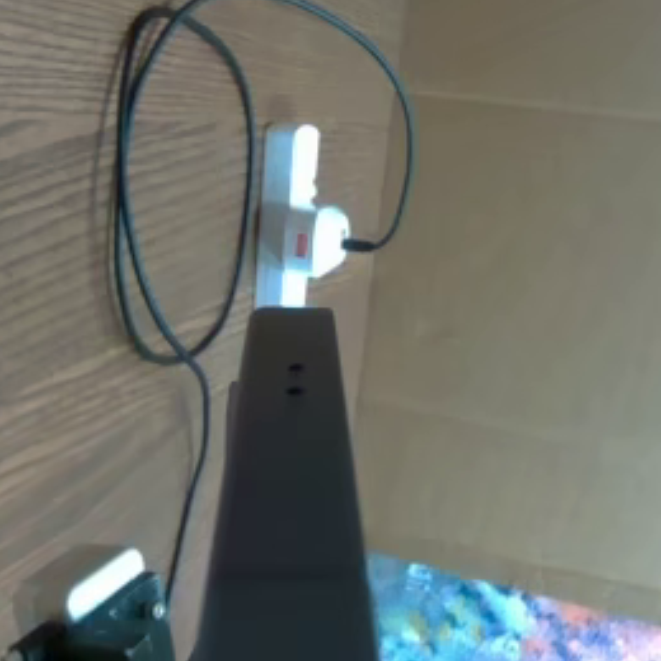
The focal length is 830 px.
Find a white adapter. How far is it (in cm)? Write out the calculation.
Pixel: (301, 224)
Opposite edges: (259, 214), (345, 219)
Apparent span = √((345 - 259)² + (219 - 214)²) = 86 px
Physical span ≈ 6.4 cm
Depth = focal length × physical span / apparent span = 830 × 6.4 / 86 = 61.8 cm
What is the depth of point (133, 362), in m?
0.475
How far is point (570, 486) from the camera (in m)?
1.010
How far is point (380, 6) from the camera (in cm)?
81.9
